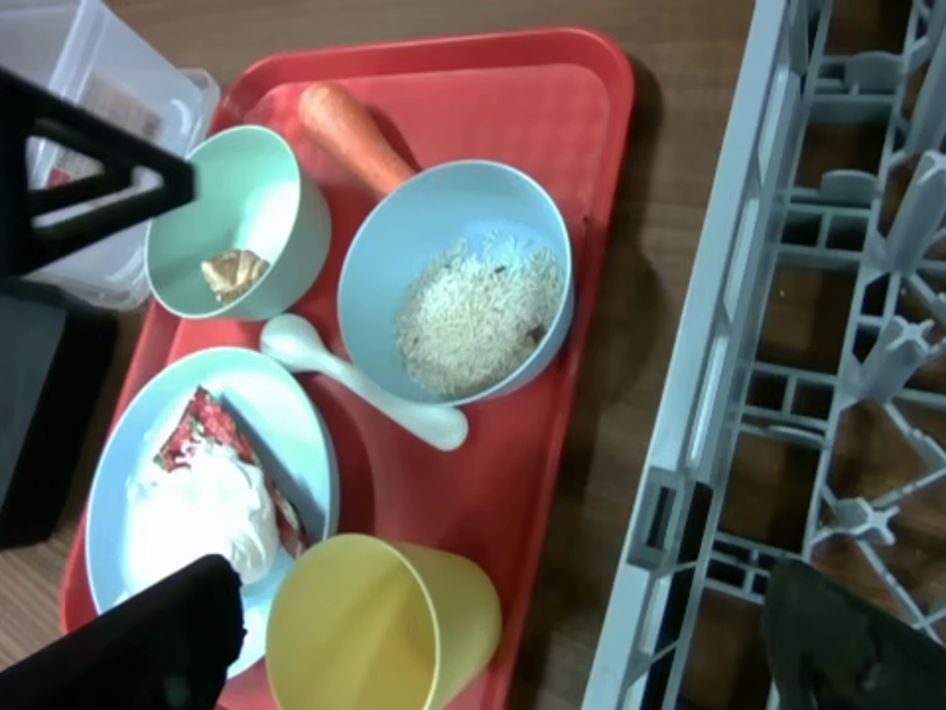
forward gap from fingertips along the tool axis to the red tray at (x=517, y=97): 31.7 cm
fingertip plane to the white spoon at (x=294, y=346): 26.3 cm
L/R of the bowl at (x=259, y=208) w.r.t. gripper: left
the orange carrot at (x=341, y=129) sideways correction: left 9.3 cm
TCP correction for the red tray at (x=517, y=97): right 0.8 cm / up 5.3 cm
